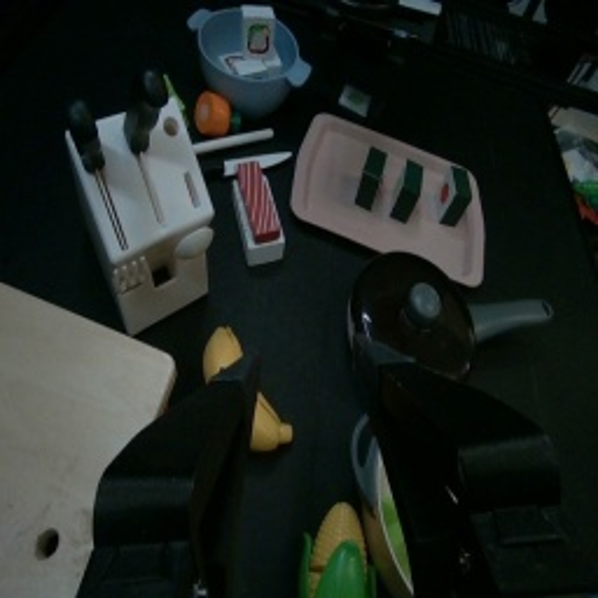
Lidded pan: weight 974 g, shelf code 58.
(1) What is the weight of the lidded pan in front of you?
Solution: The lidded pan weighs 974 g.
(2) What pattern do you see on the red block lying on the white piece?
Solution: It has light stripes running across its red surface.
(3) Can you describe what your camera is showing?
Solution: A dark surface holds toy-like kitchen items, including a knife block, a pink tray with green blocks, a lidded pan, a blue bowl, a banana, corn and a wooden board, with two black gripper fingers in front.
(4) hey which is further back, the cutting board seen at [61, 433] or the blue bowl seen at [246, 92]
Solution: blue bowl
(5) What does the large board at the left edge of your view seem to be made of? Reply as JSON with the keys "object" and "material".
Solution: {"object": "board", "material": "wood"}
